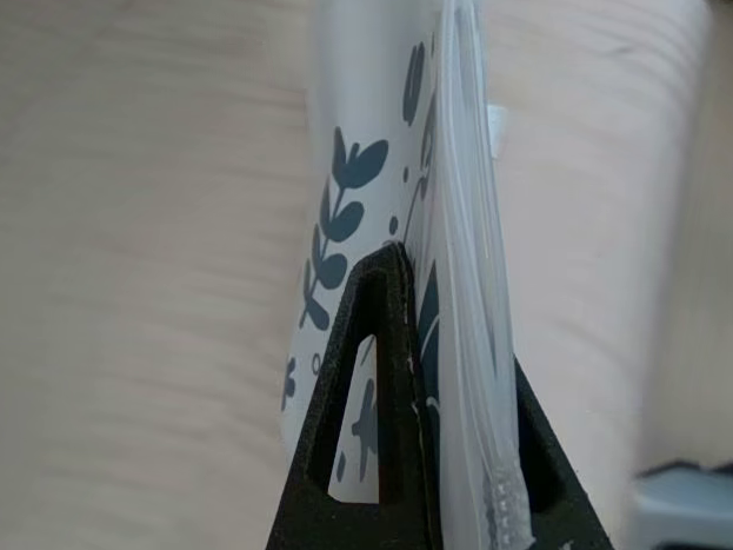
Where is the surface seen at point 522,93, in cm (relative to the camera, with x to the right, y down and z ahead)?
(6.5, -7.6, 32.5)

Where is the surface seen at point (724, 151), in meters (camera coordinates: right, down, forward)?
(0.589, -0.204, 1.294)

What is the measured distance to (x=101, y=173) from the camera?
0.296 m

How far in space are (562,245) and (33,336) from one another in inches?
7.36

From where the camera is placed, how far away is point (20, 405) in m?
0.240

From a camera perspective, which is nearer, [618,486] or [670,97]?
[618,486]

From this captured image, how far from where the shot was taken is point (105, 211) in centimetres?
28.5

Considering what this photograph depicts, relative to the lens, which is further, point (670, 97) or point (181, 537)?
point (670, 97)

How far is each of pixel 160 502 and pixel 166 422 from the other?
26 mm

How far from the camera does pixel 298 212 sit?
0.289 meters

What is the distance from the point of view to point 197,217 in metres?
0.285

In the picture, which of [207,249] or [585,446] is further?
[207,249]

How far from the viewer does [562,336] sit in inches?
10.20

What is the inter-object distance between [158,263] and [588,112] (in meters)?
0.182

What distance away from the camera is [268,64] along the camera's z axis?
0.333 metres

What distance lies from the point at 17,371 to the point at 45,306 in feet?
0.083

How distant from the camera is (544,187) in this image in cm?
29.5

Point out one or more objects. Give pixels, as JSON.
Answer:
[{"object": "bag", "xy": [366, 99]}]
